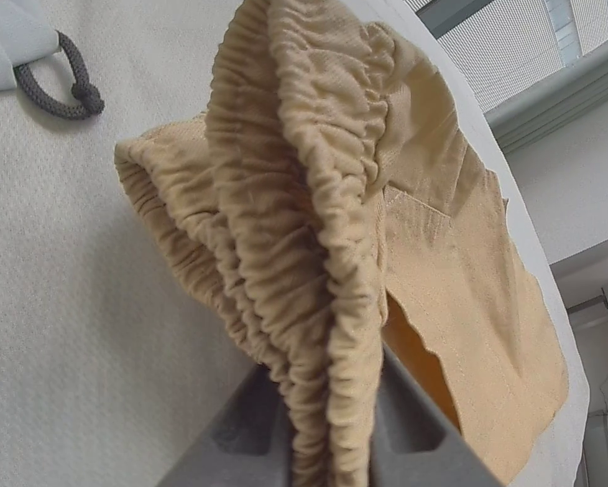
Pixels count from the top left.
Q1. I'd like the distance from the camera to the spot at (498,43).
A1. About 1172 millimetres from the camera.

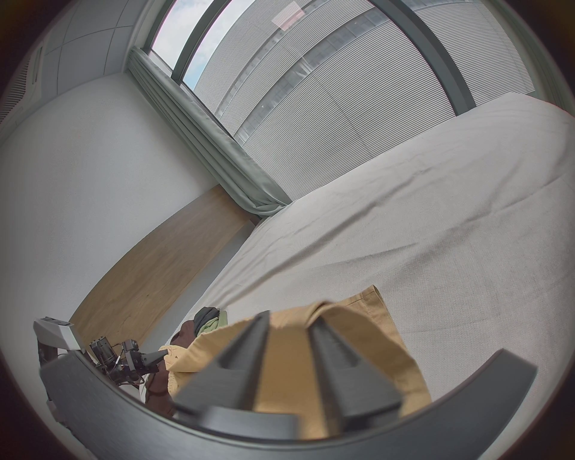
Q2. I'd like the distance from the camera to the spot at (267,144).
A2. About 1004 millimetres from the camera.

